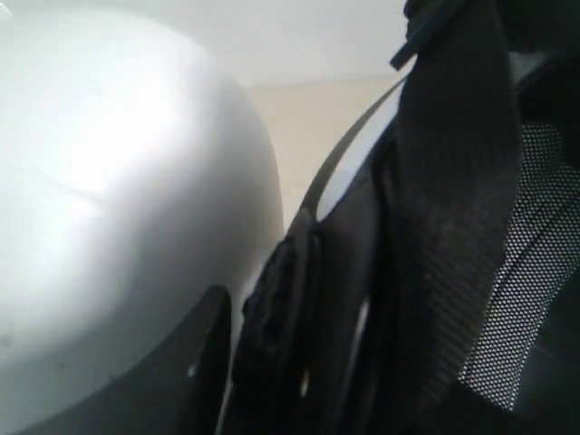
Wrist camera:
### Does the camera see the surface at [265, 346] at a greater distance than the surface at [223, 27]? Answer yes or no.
No

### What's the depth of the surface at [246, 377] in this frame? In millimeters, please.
From where the picture was taken, the surface at [246, 377] is about 76 millimetres away.

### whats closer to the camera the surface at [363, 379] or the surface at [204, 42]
Comparing the surface at [363, 379] and the surface at [204, 42], the smaller distance from the camera belongs to the surface at [363, 379].

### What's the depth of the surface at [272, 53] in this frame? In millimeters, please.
From the lens, the surface at [272, 53] is about 659 millimetres away.

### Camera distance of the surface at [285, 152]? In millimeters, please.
Seen from the camera, the surface at [285, 152] lies at a depth of 661 millimetres.

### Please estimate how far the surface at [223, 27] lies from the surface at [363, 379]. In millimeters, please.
As the crow flies, the surface at [223, 27] to the surface at [363, 379] is 652 millimetres.

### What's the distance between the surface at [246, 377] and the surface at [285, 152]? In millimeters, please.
The segment joining the surface at [246, 377] and the surface at [285, 152] has a length of 593 millimetres.

